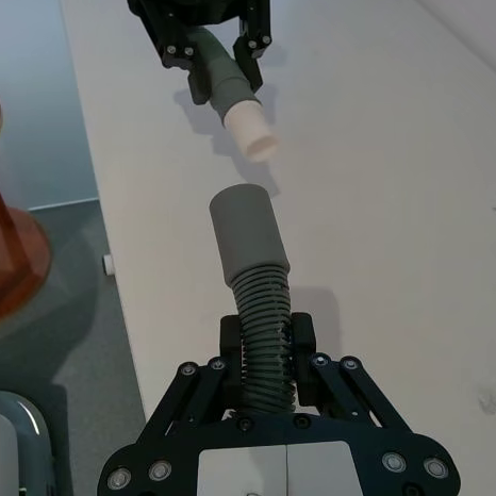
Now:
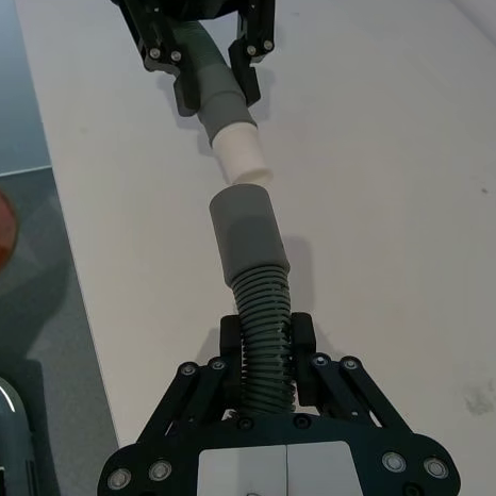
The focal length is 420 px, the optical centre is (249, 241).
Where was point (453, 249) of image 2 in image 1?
[465, 260]
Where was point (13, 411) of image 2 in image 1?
[37, 434]
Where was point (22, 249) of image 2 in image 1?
[55, 277]
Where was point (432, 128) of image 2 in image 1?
[443, 151]
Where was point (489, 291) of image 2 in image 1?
out of view
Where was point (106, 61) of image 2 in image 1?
[144, 92]
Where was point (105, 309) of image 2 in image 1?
[136, 302]
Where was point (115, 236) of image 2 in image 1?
[146, 241]
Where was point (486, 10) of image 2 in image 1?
[495, 47]
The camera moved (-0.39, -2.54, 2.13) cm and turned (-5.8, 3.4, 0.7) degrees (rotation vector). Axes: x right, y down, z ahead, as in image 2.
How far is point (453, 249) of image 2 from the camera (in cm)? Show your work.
Same point in image 1: (465, 260)
Lens distortion: small
With the camera's turn undone = (465, 260) rotated by (5.8, -3.4, -0.7) degrees = (434, 215)
Parallax in y = 215 - 249 = -34 px
Pixels from centre = 215 - 241 = -26 px
Depth = (focal length * move down - pixels from centre * move ahead) / parallax = (420 * (-2.54) - (-26) * 2.13) / (-34) = (-1066.8 - (-55.38)) / (-34) = -1011.42 / (-34) = 29.7 cm
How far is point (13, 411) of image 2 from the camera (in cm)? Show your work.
Same point in image 1: (37, 434)
Lens distortion: small
With the camera's turn undone = (37, 434) rotated by (5.8, -3.4, -0.7) degrees = (16, 392)
Parallax in y = 392 - 411 = -19 px
Pixels from centre = 392 - 241 = 151 px
Depth = (focal length * move down - pixels from centre * move ahead) / parallax = (420 * (-2.54) - 151 * 2.13) / (-19) = (-1066.8 - 321.63) / (-19) = -1388.43 / (-19) = 73.1 cm
